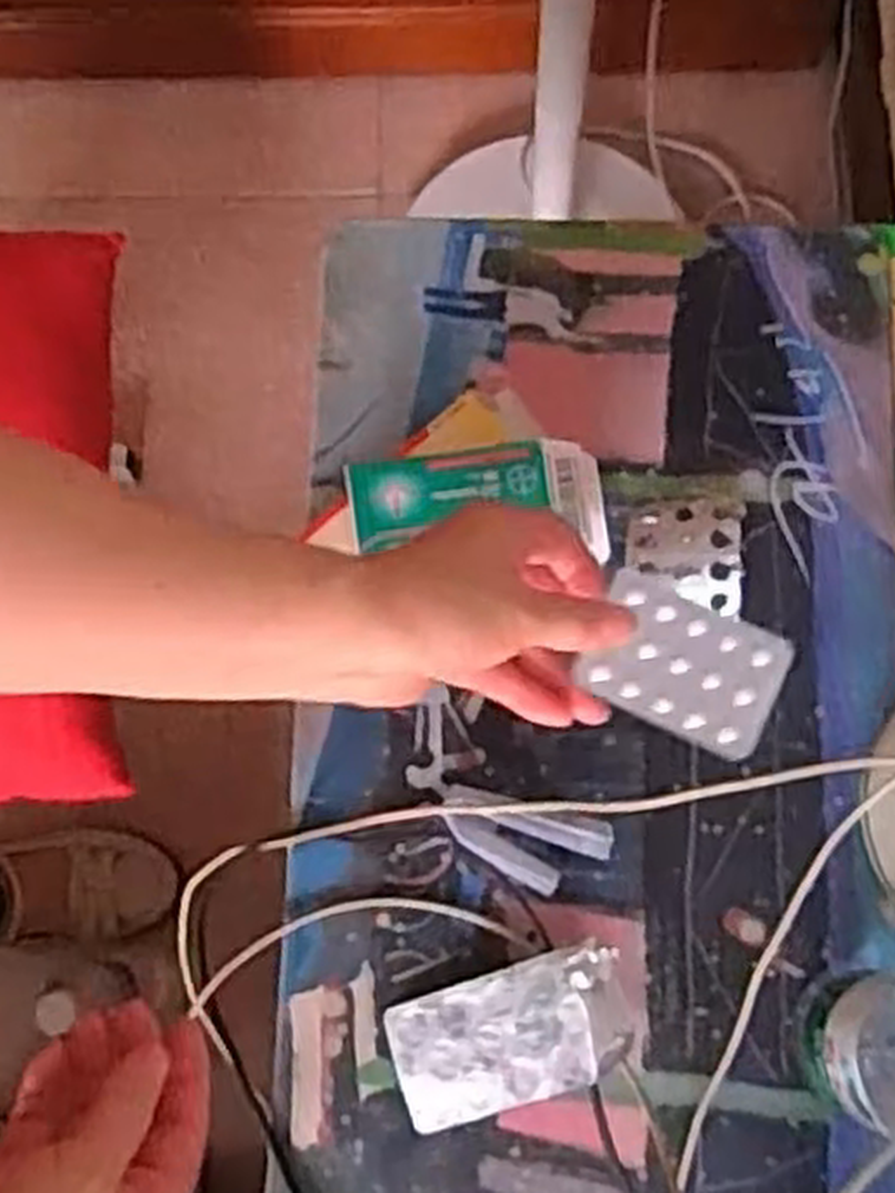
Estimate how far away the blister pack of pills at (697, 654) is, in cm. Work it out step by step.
Endpoints: (609, 592), (786, 677)
Real size ≈ 8.5 cm
Apparent size = sqrt((786 - 609)^2 + (677 - 592)^2) = 196 px
Focal length ≈ 1230 px
Distance = focal length * real size / apparent size = 1230 * 8.5 / 196 = 53.3 cm
